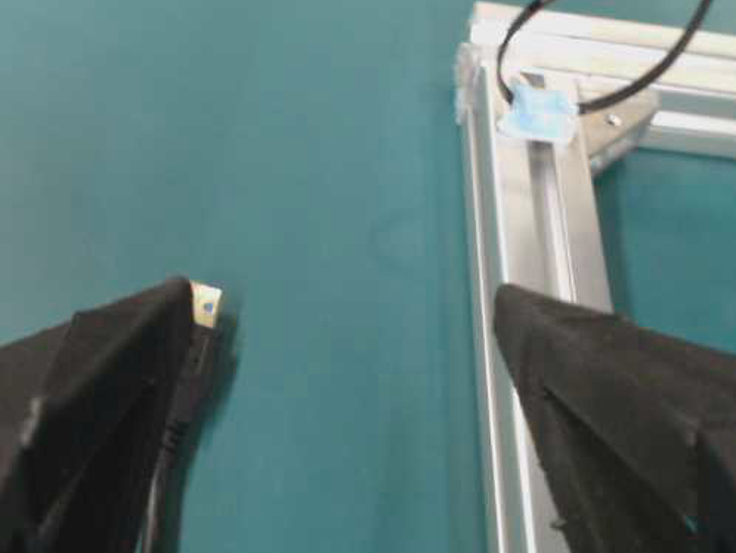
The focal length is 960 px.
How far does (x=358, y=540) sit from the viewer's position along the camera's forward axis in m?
0.236

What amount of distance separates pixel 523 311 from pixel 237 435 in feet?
0.398

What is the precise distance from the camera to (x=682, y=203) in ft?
1.044

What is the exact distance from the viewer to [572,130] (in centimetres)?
27.9

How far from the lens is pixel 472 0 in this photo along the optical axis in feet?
1.165

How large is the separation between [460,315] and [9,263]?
0.417 feet

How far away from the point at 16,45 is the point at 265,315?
12.6 cm

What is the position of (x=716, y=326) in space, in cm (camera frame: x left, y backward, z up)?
(-10.4, -29.3, -1.5)

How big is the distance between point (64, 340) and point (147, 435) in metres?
0.022

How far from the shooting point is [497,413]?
9.76 inches

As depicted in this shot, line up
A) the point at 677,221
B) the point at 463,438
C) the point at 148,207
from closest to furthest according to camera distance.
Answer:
the point at 463,438
the point at 148,207
the point at 677,221

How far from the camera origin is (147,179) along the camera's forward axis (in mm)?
284

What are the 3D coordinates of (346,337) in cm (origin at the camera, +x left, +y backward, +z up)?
(0.6, -26.7, -1.7)

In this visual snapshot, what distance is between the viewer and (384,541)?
9.34 inches

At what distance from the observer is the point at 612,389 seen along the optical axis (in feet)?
0.371

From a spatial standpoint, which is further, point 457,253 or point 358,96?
point 358,96

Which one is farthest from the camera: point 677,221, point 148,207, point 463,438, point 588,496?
point 677,221

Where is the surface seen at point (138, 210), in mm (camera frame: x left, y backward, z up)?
(67, -277, 19)

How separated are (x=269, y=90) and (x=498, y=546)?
162mm

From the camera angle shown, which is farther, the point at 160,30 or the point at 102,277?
the point at 160,30

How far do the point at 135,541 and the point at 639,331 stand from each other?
0.071 metres

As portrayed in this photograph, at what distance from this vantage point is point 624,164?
0.323 metres
